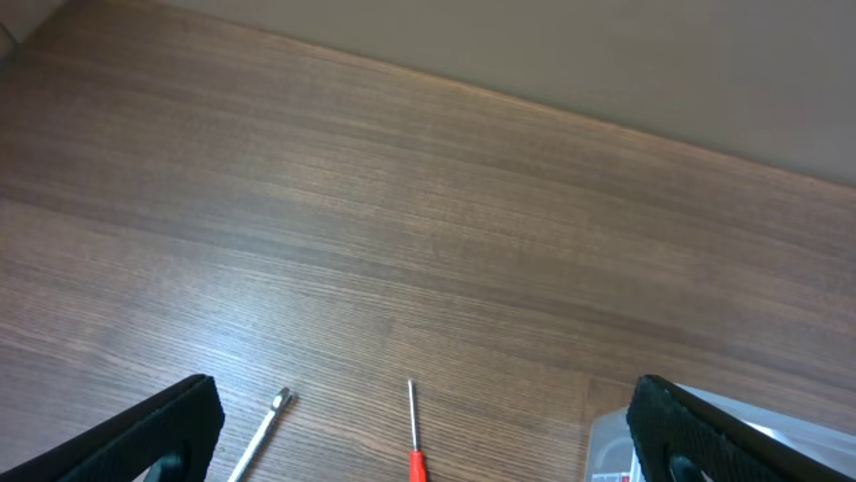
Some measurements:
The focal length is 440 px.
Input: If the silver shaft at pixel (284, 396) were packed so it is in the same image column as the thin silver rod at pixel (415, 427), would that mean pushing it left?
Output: No
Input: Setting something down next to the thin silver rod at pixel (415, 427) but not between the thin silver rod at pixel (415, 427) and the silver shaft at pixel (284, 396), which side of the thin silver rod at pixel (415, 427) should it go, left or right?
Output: Right
